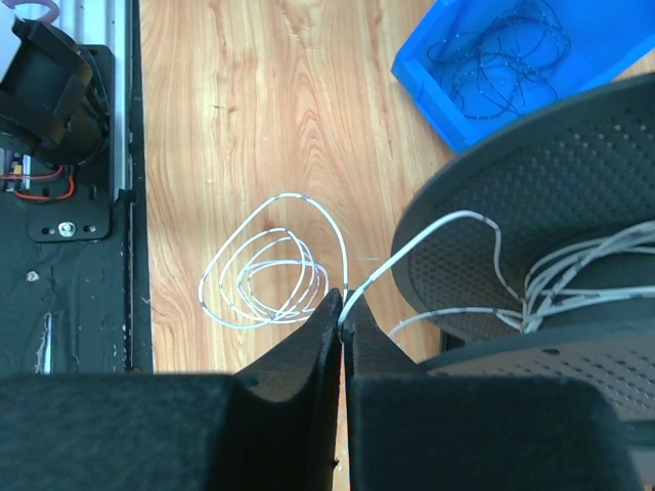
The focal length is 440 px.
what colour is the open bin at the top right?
bright blue
Which is further off, pixel column 95, row 188 or pixel column 518, row 150?
Pixel column 95, row 188, by depth.
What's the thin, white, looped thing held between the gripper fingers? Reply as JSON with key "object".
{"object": "cable"}
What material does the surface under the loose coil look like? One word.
Wood
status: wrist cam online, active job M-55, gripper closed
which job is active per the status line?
job M-55
